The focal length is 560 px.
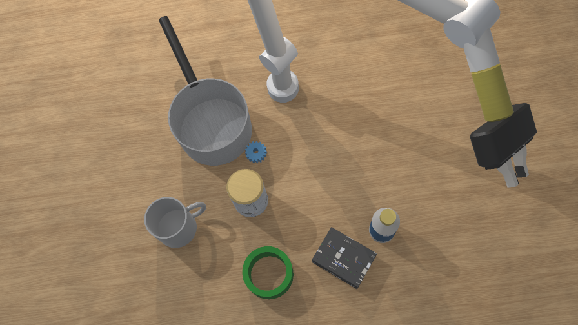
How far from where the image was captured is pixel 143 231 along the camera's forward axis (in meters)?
1.204

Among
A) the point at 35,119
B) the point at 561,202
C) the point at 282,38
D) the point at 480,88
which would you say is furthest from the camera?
the point at 35,119

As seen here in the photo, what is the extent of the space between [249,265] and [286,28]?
0.585 metres

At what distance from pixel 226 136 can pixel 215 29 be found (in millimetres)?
285

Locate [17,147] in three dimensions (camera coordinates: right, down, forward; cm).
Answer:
(-62.5, -3.3, 128.7)

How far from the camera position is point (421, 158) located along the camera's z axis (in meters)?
1.224

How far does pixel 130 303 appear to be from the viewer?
1153 mm

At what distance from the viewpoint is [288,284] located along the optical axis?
1101 millimetres

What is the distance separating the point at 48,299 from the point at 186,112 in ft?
1.616

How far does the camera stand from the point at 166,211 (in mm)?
1203

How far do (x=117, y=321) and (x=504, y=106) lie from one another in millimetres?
843

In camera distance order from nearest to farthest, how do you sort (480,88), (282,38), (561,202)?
(480,88), (282,38), (561,202)

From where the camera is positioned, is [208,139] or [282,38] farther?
[208,139]

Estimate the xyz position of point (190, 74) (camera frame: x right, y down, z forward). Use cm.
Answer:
(-21.3, -19.1, 121.5)

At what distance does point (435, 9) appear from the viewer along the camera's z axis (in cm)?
79.7

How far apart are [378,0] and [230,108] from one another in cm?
45.1

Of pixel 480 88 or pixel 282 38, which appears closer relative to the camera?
pixel 480 88

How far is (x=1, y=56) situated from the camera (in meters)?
1.373

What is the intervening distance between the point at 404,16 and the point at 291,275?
26.79 inches

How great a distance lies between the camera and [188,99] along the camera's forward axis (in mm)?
1249

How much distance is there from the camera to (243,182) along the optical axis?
111.2 centimetres

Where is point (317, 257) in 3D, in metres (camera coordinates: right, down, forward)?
(0.058, 0.192, 1.131)

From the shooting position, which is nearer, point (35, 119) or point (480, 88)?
point (480, 88)
